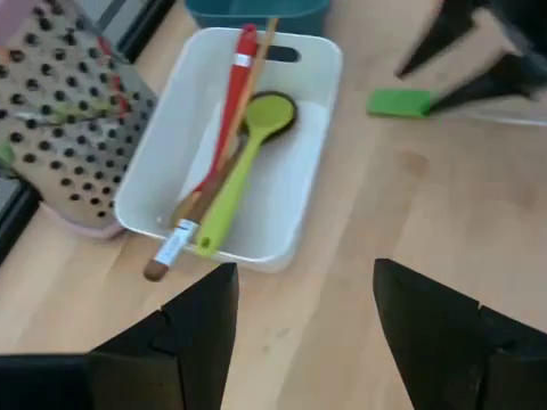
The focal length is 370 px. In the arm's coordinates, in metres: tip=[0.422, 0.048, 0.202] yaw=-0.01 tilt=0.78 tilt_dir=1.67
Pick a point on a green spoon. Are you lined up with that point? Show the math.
Green spoon: pixel (271, 109)
Where the gripper would land, going straight down: (310, 339)
Gap right in the image: about -0.026 m
Gap up in the image: about 0.203 m
Image right, in the arm's axes = (cos(yaw), sin(yaw)) = (cos(-0.01), sin(-0.01)) = (1.000, -0.010)
Image up, in the arm's axes = (-sin(yaw), cos(yaw)) = (0.010, 1.000)
Move = gap right * image right + gap up * image up = -0.026 * (1.000, -0.010) + 0.203 * (0.010, 1.000) = (-0.024, 0.203) m
New position = tip + move = (0.422, 0.048) + (-0.024, 0.203) = (0.398, 0.251) m
Length of the move = sqrt((-0.024)^2 + 0.203^2) = 0.204 m
Lined up (within 0.02 m)? 0.204 >= 0.02, so no
